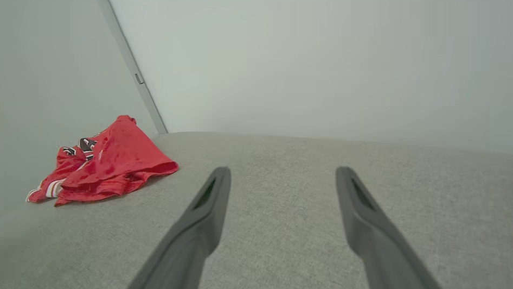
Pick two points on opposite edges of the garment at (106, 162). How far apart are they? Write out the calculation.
Real size: about 23.0 cm
Edge pixels: (27, 199), (152, 141)
Size in pixels = sqrt((152 - 27)^2 + (199 - 141)^2) = 138 px
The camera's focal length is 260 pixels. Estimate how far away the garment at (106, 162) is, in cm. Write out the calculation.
Distance from the camera = focal length * real size / size in pixels = 260 * 23.0 / 138 = 43.3 cm
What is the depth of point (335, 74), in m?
0.525
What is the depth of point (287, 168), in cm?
33.6
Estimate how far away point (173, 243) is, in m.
0.072
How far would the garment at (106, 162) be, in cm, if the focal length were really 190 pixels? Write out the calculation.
Distance from the camera = focal length * real size / size in pixels = 190 * 23.0 / 138 = 31.7 cm
